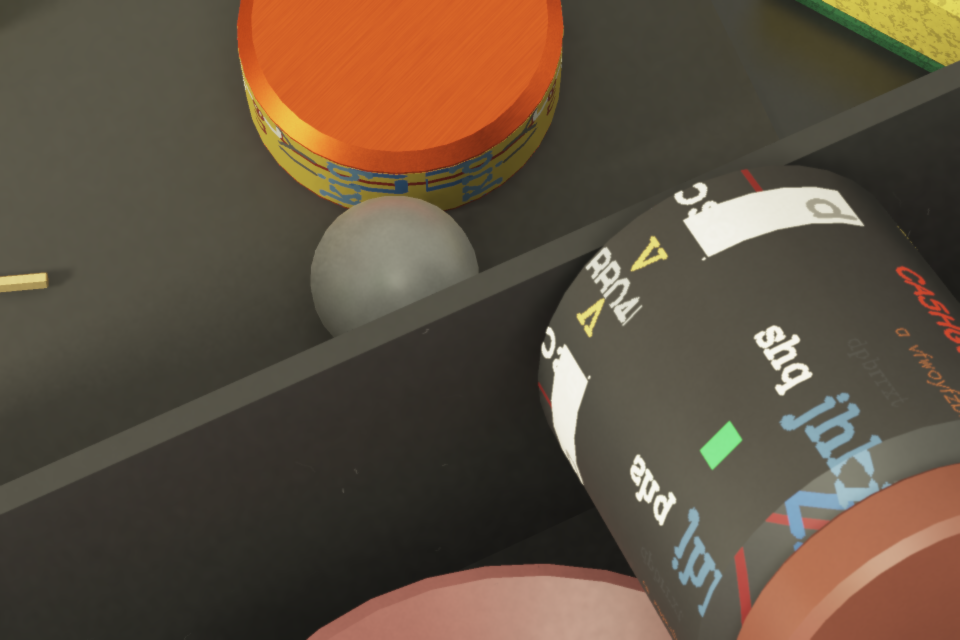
Question: What is the direct line distance between the ball seen at 386,260 and the spot at pixel 879,86? In m, please.
Answer: About 0.155 metres.

Question: What is the direct line distance between the spot at pixel 662,254 and the spot at pixel 927,555? In m, please.
Answer: About 0.085 metres.

Question: What is the direct line distance between the spot at pixel 810,415 and the spot at pixel 501,587? In m, please.
Answer: About 0.128 metres.

Question: What is the direct line distance between the spot at pixel 957,109 and the spot at pixel 80,502? In m, please.
Answer: About 0.192 metres.

Question: If you measured from the camera, would the ball seen at 386,260 or the spot at pixel 957,109 be closer?
Answer: The spot at pixel 957,109 is nearer the lens.

Question: What is the distance between the camera and the spot at pixel 662,254? In m, please.
Answer: Around 0.491 metres.

Question: What's the camera's distance to the spot at pixel 810,415? In m, please.
Answer: Depth: 0.455 metres.

